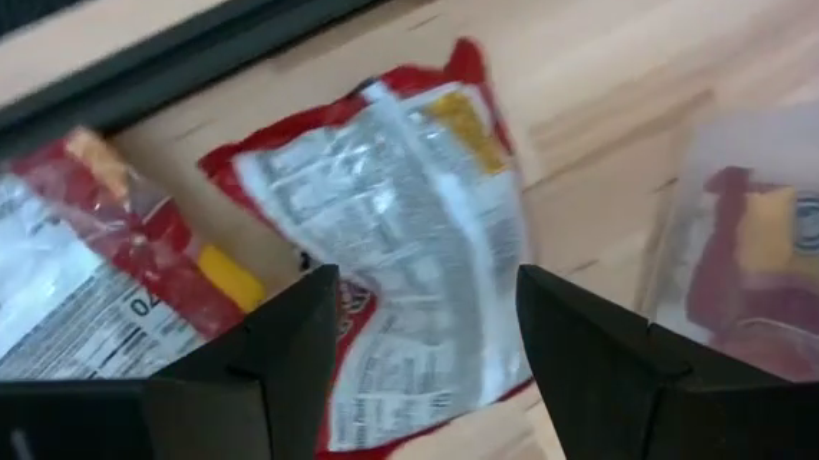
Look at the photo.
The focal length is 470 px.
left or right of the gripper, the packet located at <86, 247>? left
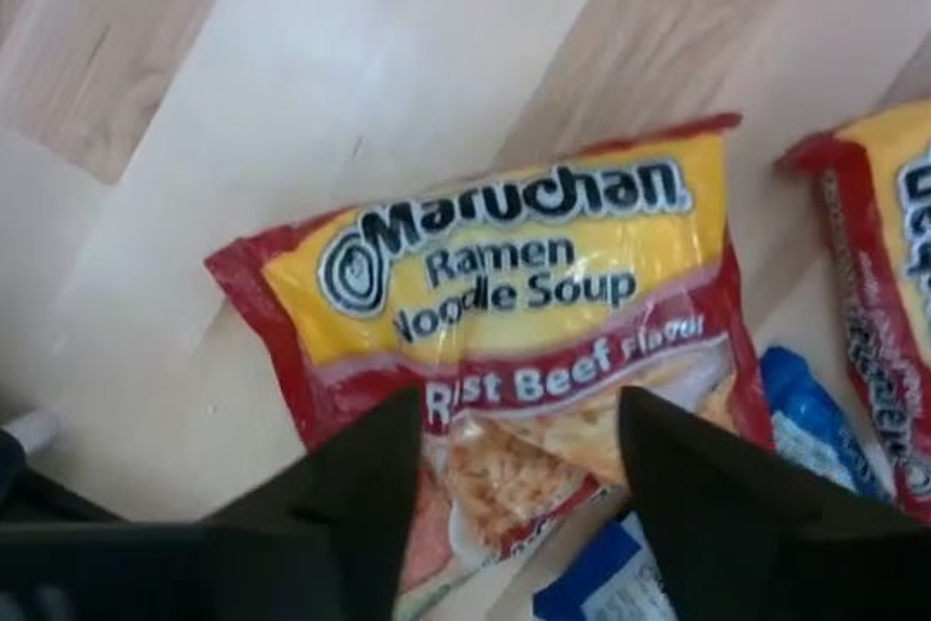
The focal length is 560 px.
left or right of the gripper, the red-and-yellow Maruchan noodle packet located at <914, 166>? right
